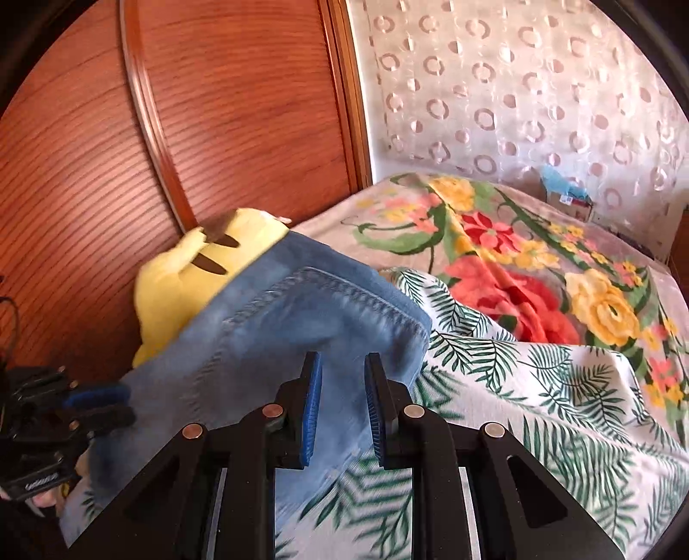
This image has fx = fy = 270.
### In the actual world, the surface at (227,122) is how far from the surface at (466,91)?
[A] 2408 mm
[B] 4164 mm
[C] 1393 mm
[C] 1393 mm

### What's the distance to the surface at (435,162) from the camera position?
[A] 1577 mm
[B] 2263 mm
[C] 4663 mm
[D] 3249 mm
[A] 1577 mm

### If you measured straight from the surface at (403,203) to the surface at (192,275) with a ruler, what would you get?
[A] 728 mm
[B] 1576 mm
[A] 728 mm

